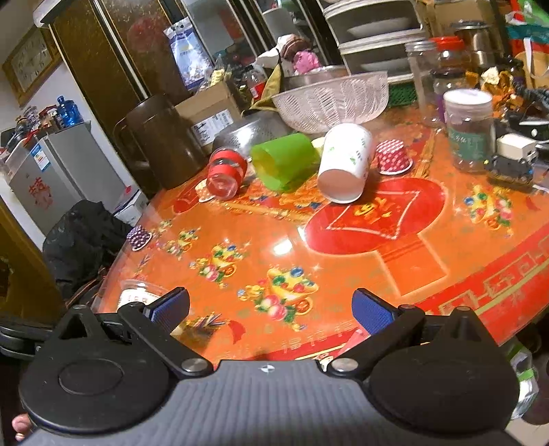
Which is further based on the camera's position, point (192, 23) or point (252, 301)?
point (192, 23)

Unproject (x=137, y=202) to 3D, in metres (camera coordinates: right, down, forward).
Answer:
(-0.707, -0.137, 1.221)

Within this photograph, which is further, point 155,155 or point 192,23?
point 192,23

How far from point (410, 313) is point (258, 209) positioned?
29.0 cm

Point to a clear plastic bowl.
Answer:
(333, 100)

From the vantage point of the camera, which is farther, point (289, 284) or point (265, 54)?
point (265, 54)

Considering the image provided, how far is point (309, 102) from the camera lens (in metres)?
0.380

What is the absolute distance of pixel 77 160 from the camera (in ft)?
3.937

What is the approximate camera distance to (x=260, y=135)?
52.8 cm

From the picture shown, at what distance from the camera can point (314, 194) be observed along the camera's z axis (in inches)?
12.76

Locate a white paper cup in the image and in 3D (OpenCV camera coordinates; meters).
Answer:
[345,161], at (0.076, -0.069, 0.247)

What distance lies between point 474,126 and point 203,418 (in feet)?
1.001

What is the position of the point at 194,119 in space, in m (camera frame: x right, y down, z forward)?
(-0.228, -0.325, 0.688)

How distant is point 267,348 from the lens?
0.185 meters

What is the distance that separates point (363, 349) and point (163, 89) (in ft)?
4.239

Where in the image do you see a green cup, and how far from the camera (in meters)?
(282, 159), 0.332 meters

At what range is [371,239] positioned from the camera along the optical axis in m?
0.225

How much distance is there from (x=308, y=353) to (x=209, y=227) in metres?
0.257

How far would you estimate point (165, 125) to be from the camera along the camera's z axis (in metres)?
0.574

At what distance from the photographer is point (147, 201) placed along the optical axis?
1312 millimetres
